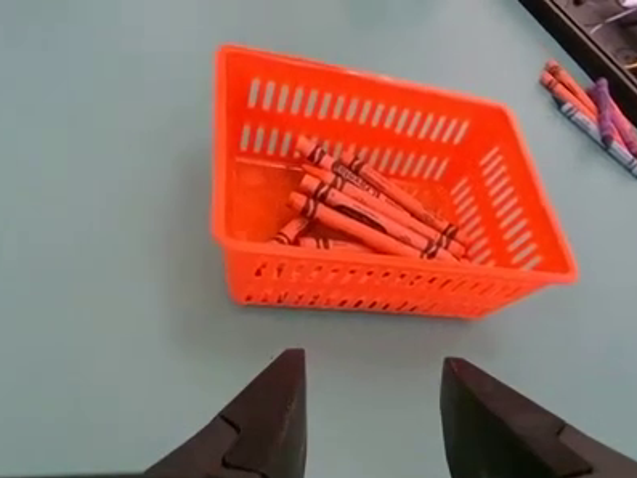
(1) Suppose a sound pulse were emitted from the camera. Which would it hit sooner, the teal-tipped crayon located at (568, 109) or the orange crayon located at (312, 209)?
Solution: The orange crayon
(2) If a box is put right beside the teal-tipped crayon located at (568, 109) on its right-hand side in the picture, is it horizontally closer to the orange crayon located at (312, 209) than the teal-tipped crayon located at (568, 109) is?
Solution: No
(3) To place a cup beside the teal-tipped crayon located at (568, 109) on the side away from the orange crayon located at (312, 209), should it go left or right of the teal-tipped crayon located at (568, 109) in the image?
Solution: Right
